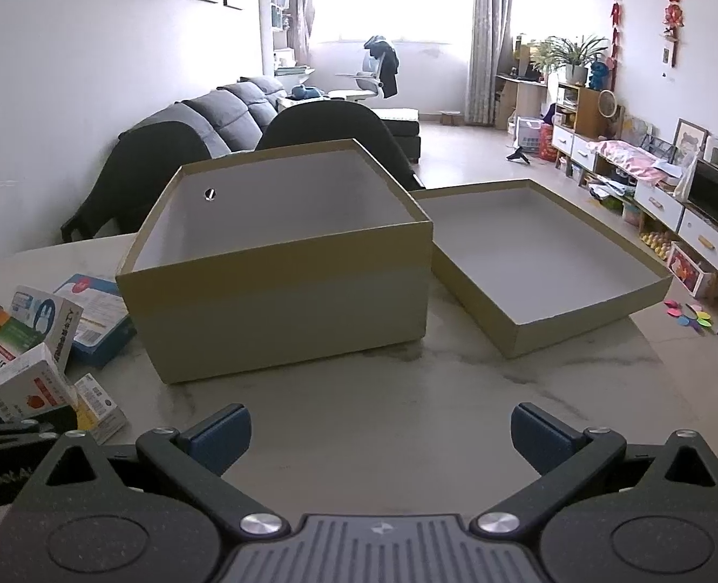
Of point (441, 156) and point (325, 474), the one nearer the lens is point (325, 474).
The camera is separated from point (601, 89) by 2.5 m.
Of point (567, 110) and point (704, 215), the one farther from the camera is point (567, 110).
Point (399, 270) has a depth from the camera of 0.3 m.
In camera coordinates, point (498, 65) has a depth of 3.9 m.
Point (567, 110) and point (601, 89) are 0.4 m apart.
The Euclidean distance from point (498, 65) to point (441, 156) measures 1.8 m.
